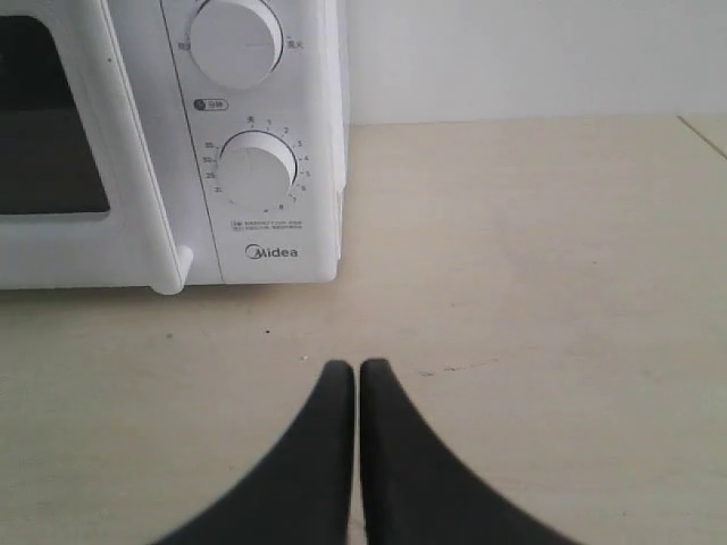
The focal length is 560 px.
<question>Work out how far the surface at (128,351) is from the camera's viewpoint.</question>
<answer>around 0.371 m</answer>
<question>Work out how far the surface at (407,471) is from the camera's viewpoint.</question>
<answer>around 0.074 m</answer>
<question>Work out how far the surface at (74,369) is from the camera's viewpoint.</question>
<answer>around 0.360 m</answer>
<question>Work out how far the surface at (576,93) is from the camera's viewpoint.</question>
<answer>around 0.636 m</answer>
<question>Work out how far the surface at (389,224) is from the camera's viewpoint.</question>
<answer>around 0.487 m</answer>
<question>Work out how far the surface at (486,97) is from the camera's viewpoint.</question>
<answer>around 0.639 m</answer>
